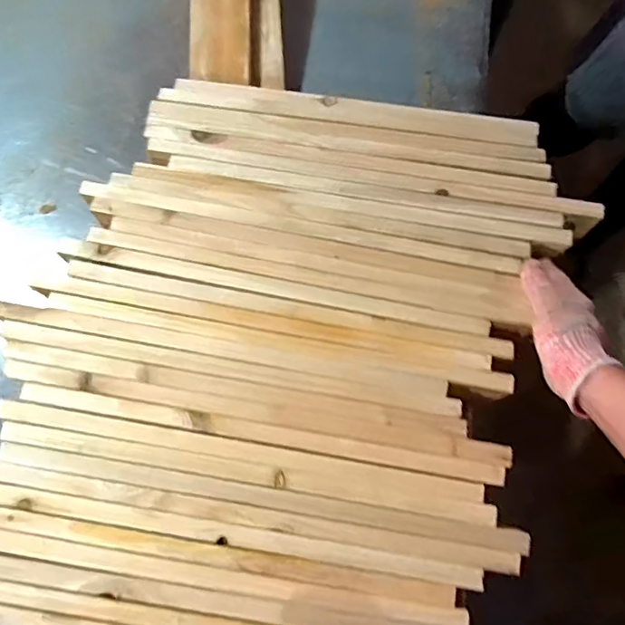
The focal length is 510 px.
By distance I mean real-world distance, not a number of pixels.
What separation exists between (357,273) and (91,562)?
380mm

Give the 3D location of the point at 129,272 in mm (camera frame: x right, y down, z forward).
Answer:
(-202, -44, 565)

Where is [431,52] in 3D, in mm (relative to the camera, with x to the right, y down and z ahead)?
(173, -378, 742)

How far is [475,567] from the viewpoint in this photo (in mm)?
467

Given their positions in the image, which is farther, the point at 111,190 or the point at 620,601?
the point at 620,601

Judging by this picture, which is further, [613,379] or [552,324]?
[552,324]

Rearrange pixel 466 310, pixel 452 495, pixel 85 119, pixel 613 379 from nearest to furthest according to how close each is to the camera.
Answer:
pixel 613 379 < pixel 452 495 < pixel 466 310 < pixel 85 119

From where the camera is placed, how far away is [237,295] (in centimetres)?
55.0

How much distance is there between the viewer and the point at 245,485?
489mm

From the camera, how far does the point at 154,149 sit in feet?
2.017

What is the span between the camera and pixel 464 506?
486 millimetres

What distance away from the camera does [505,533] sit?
474 millimetres

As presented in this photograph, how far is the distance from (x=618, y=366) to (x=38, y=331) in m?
0.572

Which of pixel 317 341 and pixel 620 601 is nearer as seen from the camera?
pixel 317 341

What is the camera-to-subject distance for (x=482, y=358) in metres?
0.531

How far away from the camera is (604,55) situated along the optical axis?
2.883 feet

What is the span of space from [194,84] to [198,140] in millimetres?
78

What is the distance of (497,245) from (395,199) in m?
0.126

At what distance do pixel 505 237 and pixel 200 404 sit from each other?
38.1cm

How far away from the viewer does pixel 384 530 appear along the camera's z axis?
1.569ft

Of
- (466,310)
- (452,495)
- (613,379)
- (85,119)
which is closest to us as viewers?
(613,379)

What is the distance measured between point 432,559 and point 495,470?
0.335 ft

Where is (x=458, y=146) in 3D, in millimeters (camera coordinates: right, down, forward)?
(174, -197, 608)
